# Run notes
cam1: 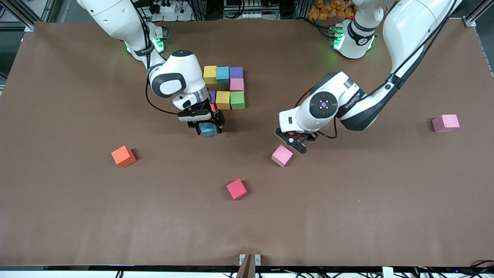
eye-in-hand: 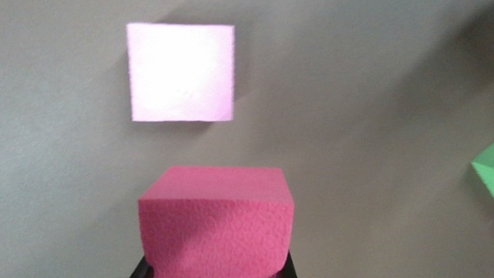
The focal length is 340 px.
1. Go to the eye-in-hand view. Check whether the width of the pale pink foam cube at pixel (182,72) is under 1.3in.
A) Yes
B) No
B
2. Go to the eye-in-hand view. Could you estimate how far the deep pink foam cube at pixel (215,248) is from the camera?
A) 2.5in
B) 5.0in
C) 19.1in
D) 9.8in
B
